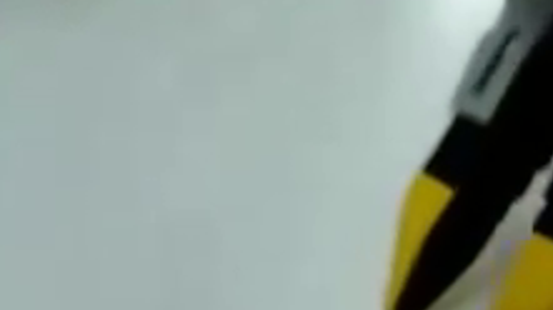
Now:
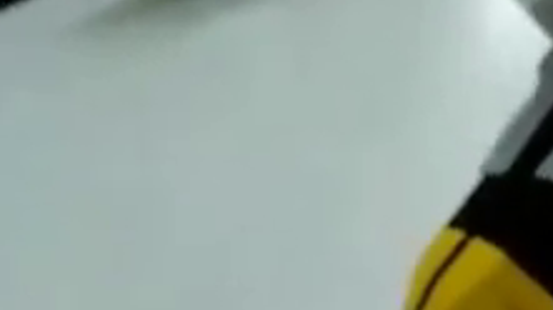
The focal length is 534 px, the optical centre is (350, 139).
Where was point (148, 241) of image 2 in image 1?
[80, 177]
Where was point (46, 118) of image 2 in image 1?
out of view
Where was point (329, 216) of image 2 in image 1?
[283, 153]
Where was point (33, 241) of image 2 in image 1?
out of view
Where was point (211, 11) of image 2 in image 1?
out of view
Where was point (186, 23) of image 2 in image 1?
out of view
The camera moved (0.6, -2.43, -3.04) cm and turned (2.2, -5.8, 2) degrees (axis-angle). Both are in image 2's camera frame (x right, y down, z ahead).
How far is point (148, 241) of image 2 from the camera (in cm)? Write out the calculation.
Same point in image 1: (80, 177)
Lens distortion: too large to triangulate
Depth ≈ 27.6 cm
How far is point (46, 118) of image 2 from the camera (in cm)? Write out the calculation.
Same point in image 1: out of view, so can't triangulate
Depth ≈ 43.1 cm
